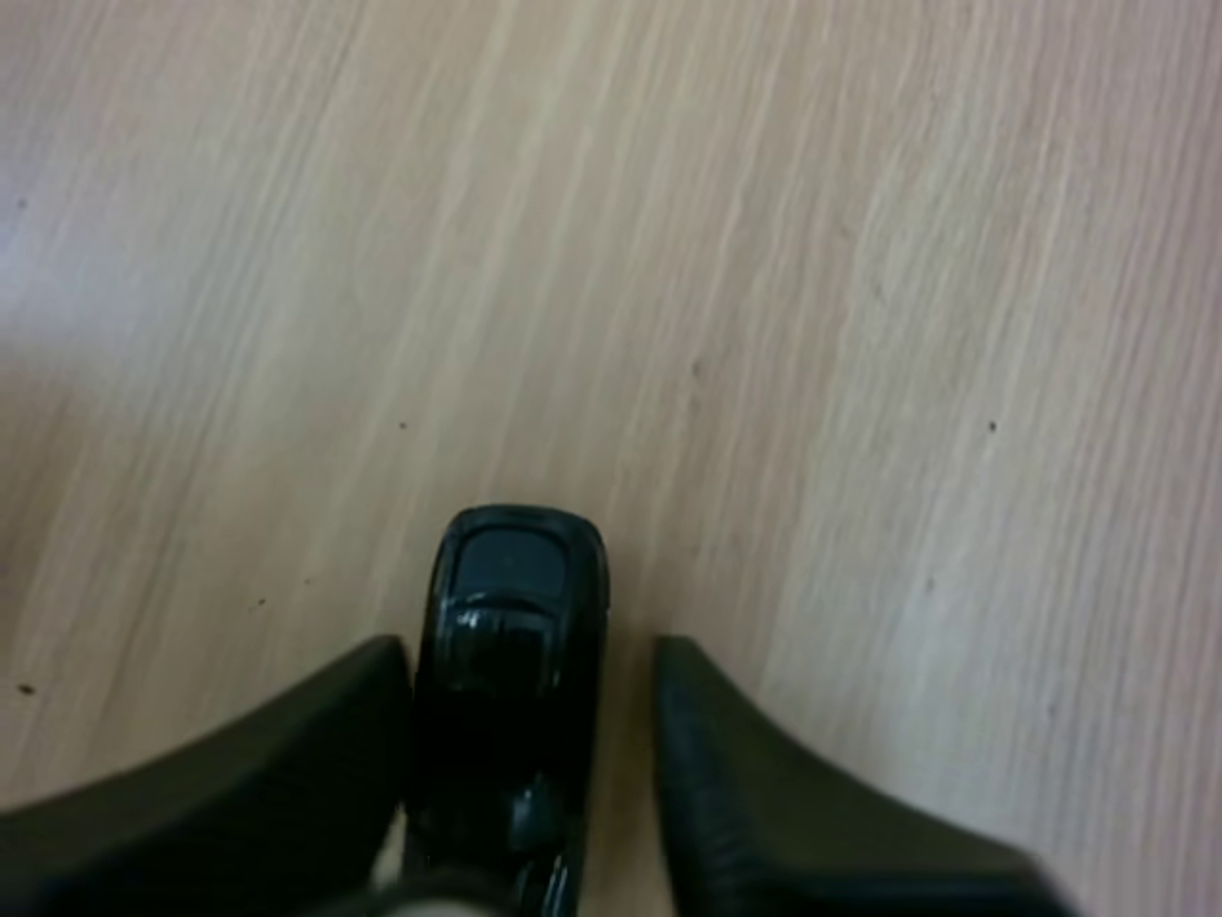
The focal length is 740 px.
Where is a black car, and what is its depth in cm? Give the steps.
Pixel: (505, 614)
Endpoints: (487, 877), (526, 506)
Span in pixels = sqrt((526 - 487)^2 + (877 - 506)^2) = 373 px
Actual span ≈ 5.1 cm
Depth = focal length * actual span / span in pixels = 740 * 5.1 / 373 = 10.1 cm
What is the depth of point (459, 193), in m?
0.140
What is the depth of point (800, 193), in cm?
13.8
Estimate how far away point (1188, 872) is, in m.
0.119
